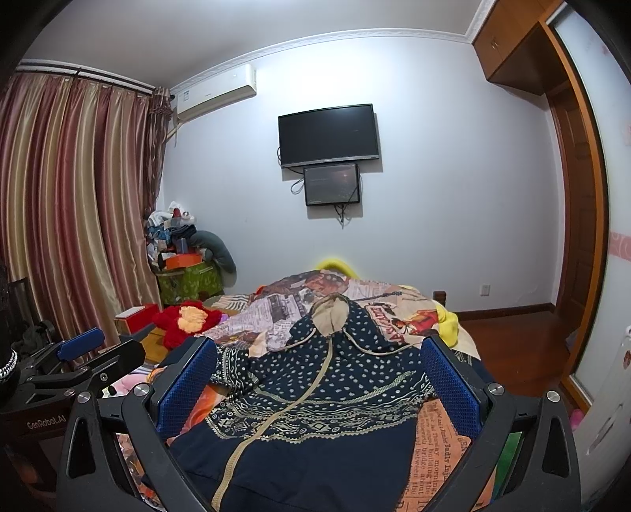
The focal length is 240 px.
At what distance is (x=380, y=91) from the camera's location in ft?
4.803

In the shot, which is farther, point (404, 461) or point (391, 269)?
point (391, 269)

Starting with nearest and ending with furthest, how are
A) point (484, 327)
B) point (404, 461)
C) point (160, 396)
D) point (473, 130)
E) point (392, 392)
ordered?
point (160, 396)
point (404, 461)
point (392, 392)
point (473, 130)
point (484, 327)

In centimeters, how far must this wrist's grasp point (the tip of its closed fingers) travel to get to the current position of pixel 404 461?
22.9

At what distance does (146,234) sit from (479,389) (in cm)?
236.2

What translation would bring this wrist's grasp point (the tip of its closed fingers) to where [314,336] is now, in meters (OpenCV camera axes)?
(-0.011, 0.162, 0.525)

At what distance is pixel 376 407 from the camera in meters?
0.362

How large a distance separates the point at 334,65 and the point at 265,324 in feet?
6.482

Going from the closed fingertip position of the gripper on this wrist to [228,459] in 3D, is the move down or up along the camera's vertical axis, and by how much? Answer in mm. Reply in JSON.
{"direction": "down", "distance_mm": 220}

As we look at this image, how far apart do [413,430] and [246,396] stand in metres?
0.386

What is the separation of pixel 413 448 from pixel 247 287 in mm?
2004

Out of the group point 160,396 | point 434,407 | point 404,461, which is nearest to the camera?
point 160,396

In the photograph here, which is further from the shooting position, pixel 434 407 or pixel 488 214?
pixel 488 214

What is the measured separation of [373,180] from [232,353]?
1498mm

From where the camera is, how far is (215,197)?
1.944m

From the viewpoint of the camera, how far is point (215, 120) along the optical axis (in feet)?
5.873

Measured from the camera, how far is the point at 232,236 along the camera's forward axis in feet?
6.535

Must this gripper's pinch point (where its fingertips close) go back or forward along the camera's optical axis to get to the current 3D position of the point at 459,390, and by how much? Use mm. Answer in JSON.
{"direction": "back", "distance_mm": 54}

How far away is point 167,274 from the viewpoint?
5.442ft

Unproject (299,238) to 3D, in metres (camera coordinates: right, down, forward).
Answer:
(-0.149, -0.211, 1.884)

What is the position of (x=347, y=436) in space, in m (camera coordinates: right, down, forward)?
(0.039, 0.224, 0.259)

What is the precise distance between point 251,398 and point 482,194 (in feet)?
6.328

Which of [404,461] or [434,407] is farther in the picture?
[434,407]

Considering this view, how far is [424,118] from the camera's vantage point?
57.08 inches

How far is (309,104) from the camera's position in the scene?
5.258 feet

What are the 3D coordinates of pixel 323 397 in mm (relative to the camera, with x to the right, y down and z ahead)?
(11, 264, 432)

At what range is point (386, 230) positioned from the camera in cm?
172.9
